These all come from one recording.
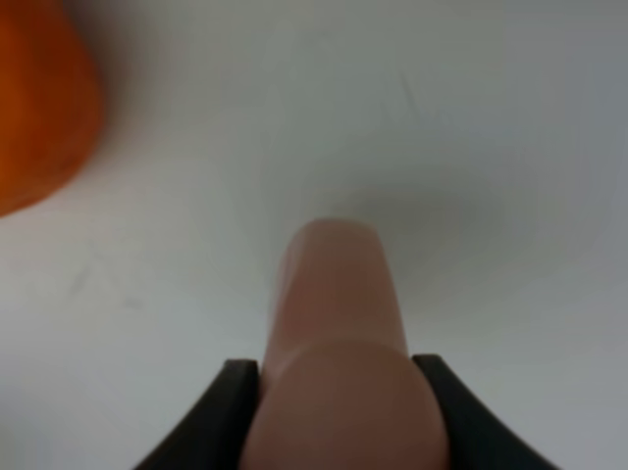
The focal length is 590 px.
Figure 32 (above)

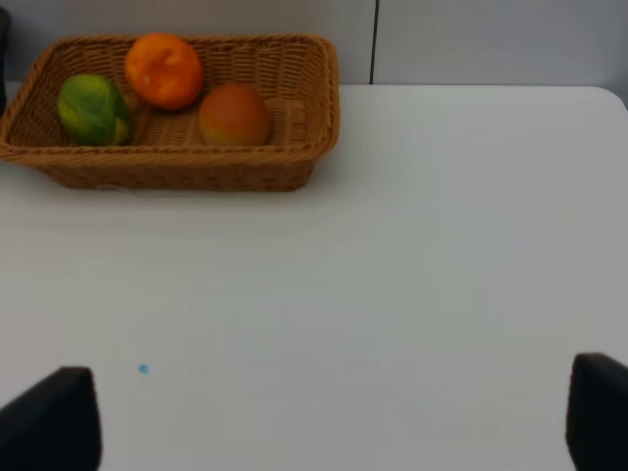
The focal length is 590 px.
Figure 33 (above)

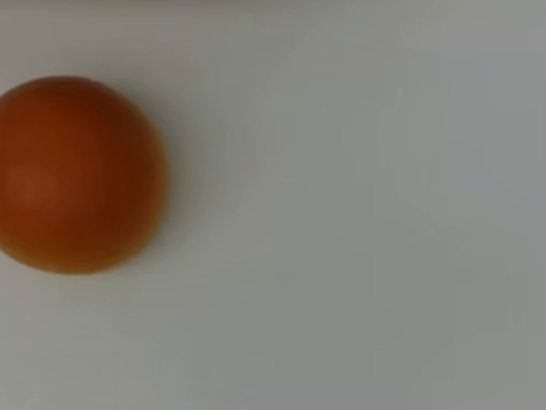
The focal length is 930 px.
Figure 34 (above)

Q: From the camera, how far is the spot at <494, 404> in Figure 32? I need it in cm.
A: It's about 19.7 cm away.
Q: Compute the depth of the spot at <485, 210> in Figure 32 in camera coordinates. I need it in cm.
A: Around 18.3 cm.
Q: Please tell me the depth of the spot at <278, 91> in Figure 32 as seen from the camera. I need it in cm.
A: Looks like 17.5 cm.
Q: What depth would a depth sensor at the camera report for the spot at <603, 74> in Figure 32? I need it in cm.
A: Somewhere near 17.3 cm.
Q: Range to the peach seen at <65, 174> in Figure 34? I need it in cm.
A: 29.5 cm from the camera.
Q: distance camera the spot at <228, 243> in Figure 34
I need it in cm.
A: The camera is 34.3 cm from the spot at <228, 243> in Figure 34.
